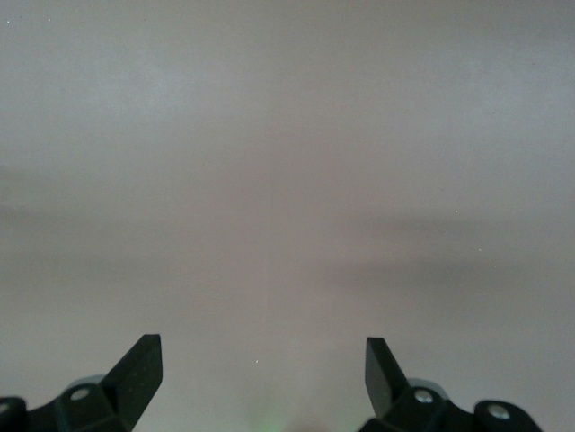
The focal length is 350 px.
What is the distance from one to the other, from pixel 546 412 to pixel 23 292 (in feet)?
3.148

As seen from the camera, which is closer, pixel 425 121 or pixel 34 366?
pixel 425 121

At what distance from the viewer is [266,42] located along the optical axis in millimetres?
503

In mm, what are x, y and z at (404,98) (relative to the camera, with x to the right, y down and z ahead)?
(172, -178, 519)

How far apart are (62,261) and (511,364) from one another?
0.803m

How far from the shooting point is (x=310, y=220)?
56.1cm

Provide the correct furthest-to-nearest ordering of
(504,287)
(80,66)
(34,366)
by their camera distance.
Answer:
(34,366) > (504,287) > (80,66)

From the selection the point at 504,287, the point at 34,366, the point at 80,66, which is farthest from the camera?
the point at 34,366

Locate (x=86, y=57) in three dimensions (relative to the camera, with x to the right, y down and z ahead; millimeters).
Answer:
(-300, -236, 508)

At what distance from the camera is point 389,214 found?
55.9cm

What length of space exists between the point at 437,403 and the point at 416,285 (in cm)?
51.8

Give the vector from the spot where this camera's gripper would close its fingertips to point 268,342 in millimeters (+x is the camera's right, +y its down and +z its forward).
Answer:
(-27, 160, 447)

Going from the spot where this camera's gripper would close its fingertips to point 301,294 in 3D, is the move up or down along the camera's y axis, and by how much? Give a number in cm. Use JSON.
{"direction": "down", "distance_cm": 7.1}

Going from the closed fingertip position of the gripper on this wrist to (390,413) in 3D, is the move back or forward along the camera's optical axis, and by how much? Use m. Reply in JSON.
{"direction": "back", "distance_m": 0.063}

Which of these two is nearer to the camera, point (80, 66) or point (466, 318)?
point (80, 66)

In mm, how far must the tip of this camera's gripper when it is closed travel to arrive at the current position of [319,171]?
406

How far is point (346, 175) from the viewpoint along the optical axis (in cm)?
54.5

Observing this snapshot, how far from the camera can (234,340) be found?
2.002 feet

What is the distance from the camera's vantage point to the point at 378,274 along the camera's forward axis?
0.582m

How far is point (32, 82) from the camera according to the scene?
516 millimetres

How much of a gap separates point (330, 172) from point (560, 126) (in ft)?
1.175

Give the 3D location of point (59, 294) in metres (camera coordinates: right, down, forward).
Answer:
(-0.395, 0.133, 0.591)

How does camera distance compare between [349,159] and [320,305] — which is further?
[320,305]

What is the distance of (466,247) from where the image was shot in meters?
0.571

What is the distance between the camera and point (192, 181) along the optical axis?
54.8 centimetres

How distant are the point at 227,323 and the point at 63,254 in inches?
11.74

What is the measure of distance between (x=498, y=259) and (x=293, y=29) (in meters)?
0.489
